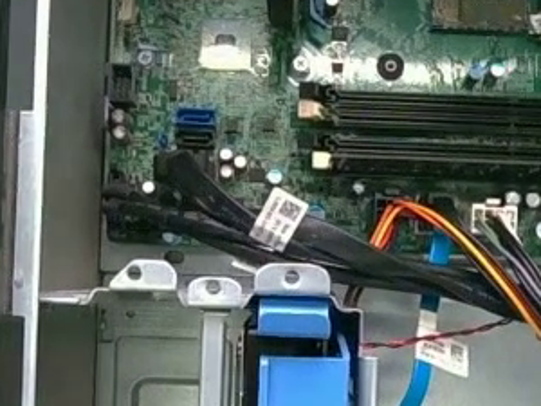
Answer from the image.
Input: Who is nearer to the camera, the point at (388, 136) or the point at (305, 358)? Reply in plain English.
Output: Depth-wise, of the point at (388, 136) and the point at (305, 358), the nearer is the point at (305, 358).
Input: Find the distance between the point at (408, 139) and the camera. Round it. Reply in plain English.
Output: Along the camera's viewing axis, the point at (408, 139) is 30 centimeters out.
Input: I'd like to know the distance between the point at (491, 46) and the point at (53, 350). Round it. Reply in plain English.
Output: Measured in 3D, the distance from the point at (491, 46) to the point at (53, 350) is 22 centimeters.
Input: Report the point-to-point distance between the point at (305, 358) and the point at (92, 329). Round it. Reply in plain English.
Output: The segment joining the point at (305, 358) and the point at (92, 329) has a length of 17 centimeters.
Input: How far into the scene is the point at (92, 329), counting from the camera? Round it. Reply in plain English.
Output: Seen from the camera, the point at (92, 329) lies at a depth of 31 centimeters.
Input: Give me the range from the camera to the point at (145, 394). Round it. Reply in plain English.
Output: The distance from the camera to the point at (145, 394) comes out to 31 centimeters.
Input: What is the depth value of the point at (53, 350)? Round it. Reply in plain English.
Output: The point at (53, 350) has a depth from the camera of 25 centimeters.
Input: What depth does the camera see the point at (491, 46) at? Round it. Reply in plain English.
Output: From where the picture was taken, the point at (491, 46) is about 31 centimeters away.
